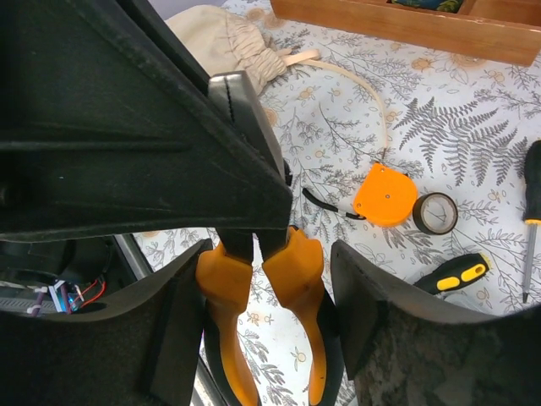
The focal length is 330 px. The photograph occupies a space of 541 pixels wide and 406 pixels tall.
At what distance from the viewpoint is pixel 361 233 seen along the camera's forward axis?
0.355 meters

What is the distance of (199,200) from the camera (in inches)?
3.61

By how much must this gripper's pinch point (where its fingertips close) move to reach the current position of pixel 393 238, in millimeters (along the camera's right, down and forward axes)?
(125, 14, 194)

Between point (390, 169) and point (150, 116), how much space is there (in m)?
0.309

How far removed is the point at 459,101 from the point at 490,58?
0.210 ft

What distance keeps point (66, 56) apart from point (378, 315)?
0.283 ft

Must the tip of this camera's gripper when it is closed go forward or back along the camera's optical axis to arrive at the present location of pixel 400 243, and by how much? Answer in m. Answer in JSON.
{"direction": "forward", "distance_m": 0.191}

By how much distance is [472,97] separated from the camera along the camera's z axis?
370 millimetres

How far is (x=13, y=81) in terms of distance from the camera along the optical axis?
73 mm

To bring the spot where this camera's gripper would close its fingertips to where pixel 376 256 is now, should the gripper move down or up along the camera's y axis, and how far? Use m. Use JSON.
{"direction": "down", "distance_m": 0.033}

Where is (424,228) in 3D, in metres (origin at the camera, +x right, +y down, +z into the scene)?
(0.147, 0.021, 0.320)

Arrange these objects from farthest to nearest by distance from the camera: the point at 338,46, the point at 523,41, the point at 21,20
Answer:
1. the point at 338,46
2. the point at 523,41
3. the point at 21,20

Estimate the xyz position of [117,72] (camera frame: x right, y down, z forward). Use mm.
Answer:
(-35, -30, 74)

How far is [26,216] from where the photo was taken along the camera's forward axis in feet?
0.274

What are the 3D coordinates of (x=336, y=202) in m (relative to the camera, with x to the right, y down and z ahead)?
(0.072, -0.005, 0.375)

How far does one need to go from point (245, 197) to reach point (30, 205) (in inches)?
2.22

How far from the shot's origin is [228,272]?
10.8 cm

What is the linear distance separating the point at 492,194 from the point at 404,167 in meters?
0.089

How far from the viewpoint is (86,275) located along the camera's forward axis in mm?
401

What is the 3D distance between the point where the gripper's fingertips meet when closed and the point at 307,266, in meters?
0.041

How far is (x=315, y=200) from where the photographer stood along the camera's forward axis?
37.7 cm

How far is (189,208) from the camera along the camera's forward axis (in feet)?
0.304

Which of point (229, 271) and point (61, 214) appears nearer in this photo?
point (61, 214)

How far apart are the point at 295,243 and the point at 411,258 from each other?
260 millimetres

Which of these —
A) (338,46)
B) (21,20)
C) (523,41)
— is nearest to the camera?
(21,20)

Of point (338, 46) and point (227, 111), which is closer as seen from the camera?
point (227, 111)

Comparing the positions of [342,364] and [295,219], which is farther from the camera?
[295,219]
